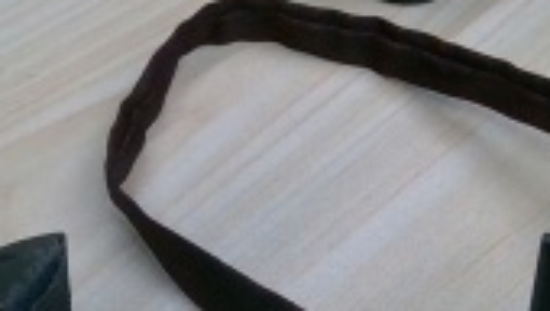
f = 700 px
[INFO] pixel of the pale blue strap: No pale blue strap in view.
[INFO] strap position in the image: (457, 82)
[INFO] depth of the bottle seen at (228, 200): Bottle not visible.
